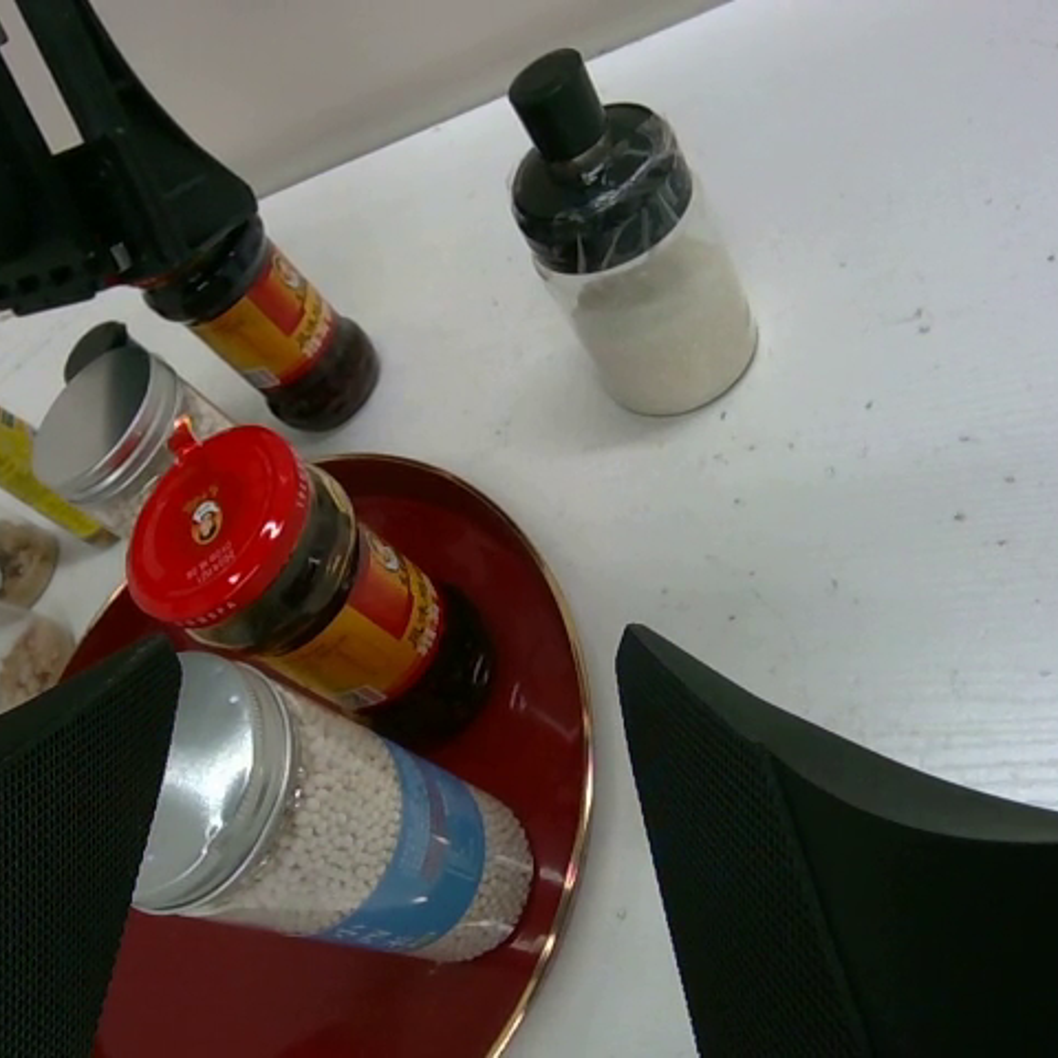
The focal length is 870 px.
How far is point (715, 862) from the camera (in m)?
0.100
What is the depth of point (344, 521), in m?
0.265
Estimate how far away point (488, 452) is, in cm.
40.1
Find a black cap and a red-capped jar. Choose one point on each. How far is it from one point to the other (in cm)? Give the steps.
Black cap: pixel (556, 100), depth ≈ 26.1 cm
Red-capped jar: pixel (252, 552), depth ≈ 24.0 cm
Difference in the image plane ≈ 16.2 cm
Depth difference = 26.1 - 24.0 = 2.1 cm
Straight-line distance = sqrt(difference in the image plane^2 + depth difference^2) = sqrt(16.2^2 + 2.1^2) = 16.3 cm
